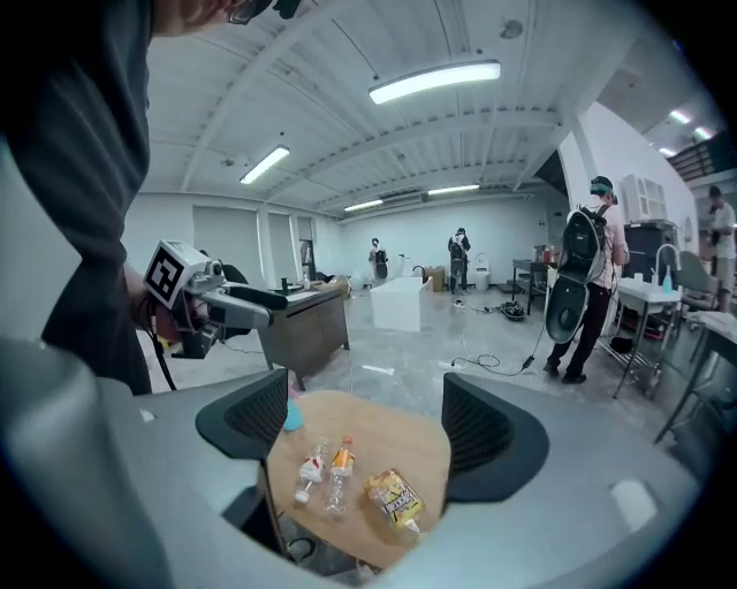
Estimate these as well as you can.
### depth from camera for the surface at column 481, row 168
2.564 metres

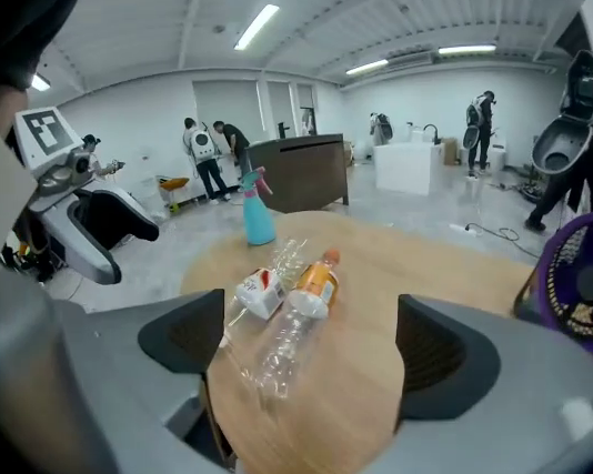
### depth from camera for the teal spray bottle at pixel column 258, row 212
0.428 metres

